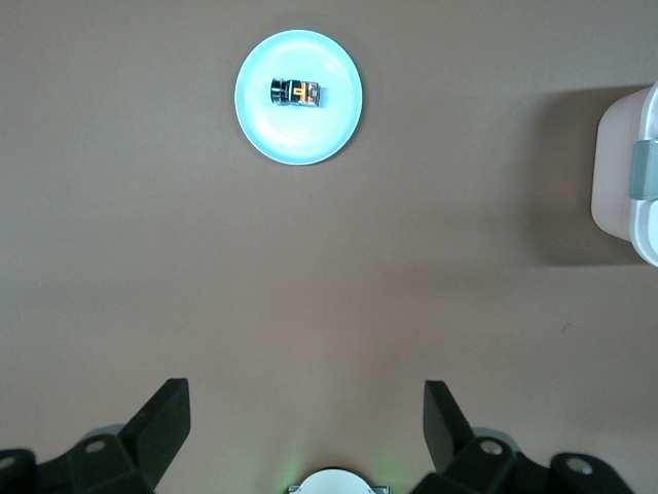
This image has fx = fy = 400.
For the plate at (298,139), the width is 186 mm.
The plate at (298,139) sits 595 mm from the camera.
